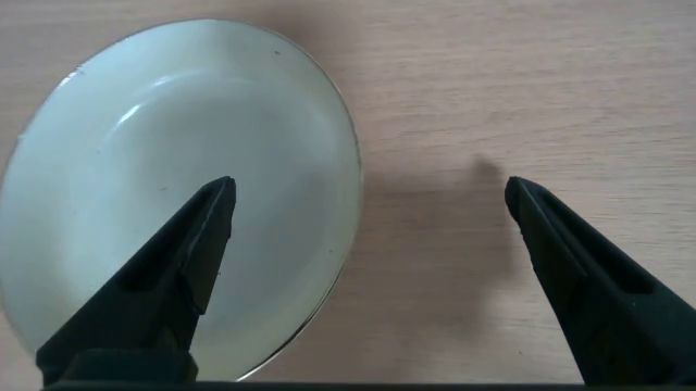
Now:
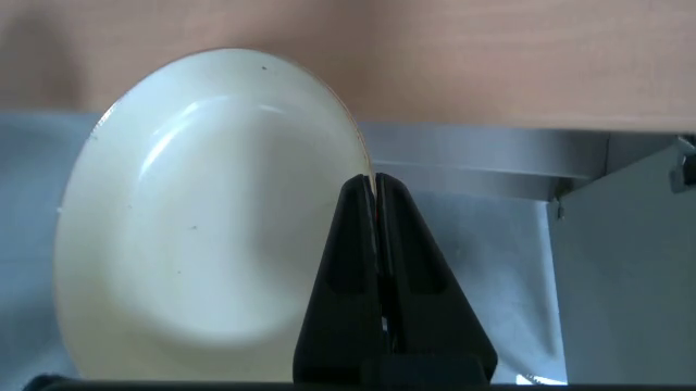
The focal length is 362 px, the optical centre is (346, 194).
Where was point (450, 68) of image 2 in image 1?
[493, 357]
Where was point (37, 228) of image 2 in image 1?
out of view
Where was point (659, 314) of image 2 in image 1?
out of view
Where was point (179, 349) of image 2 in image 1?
out of view
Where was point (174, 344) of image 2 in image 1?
out of view
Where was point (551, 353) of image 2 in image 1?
out of view
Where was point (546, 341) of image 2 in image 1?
out of view
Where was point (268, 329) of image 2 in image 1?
out of view
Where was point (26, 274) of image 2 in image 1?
out of view
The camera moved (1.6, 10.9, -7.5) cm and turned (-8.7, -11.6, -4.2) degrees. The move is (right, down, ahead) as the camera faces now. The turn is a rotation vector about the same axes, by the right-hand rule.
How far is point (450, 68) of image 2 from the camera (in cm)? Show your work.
Same point in image 1: (493, 357)
Lens distortion: small
Without the rotation = (493, 357) rotated by (8.7, 11.6, 4.2) degrees = (563, 321)
Disparity in y = 321 - 68 = 253 px
Pixels from centre = 321 - 194 = 127 px
Depth = (focal length × move down - pixels from centre × move ahead) / disparity = (362 × 10.9 - 127 × (-7.5)) / 253 = (3945.8 - (-952.5)) / 253 = 4898.3 / 253 = 19.4 cm
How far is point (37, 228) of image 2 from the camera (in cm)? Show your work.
Same point in image 1: out of view, so can't triangulate
Depth ≈ 58.1 cm
